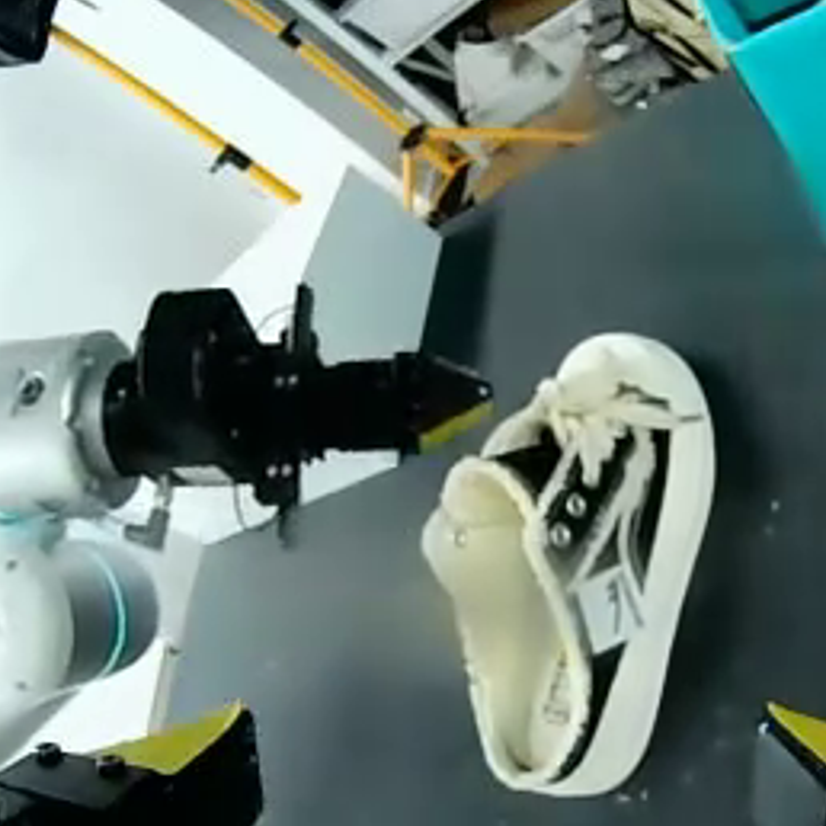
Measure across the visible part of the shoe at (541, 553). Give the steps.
True span ≈ 13.0 cm
Edge pixels: (425, 523), (682, 590)
Span in the image = sqrt((682 - 425)^2 + (590 - 523)^2) = 266 px
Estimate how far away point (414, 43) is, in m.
1.980
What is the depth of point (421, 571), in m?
0.493
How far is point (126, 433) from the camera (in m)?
0.284
